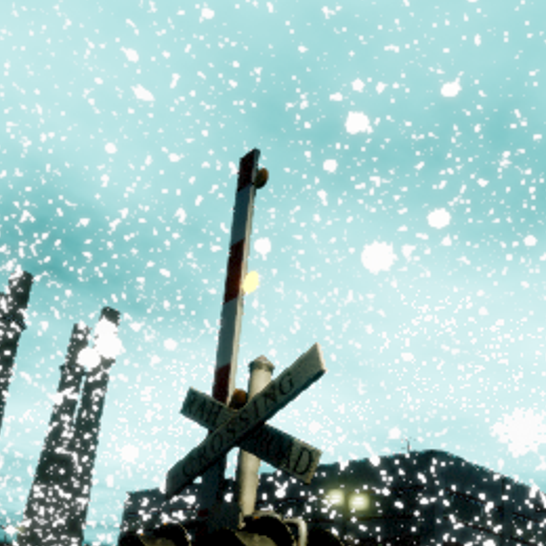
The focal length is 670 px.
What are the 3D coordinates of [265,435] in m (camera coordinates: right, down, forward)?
(-0.05, 1.23, 4.87)

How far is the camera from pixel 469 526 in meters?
41.1

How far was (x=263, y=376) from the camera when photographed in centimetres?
538

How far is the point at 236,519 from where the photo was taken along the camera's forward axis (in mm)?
4661

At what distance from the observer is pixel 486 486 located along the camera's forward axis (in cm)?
4352

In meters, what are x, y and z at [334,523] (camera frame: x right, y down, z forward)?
(4.40, 17.94, 44.85)

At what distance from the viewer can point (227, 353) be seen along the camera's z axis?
594 cm

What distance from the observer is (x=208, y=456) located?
5.26 meters

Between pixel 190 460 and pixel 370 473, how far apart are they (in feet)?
137

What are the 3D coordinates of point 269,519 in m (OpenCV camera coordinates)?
(-0.02, 1.66, 4.26)

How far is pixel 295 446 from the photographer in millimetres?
4558

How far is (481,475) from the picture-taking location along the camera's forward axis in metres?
43.5

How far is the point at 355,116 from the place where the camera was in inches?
163
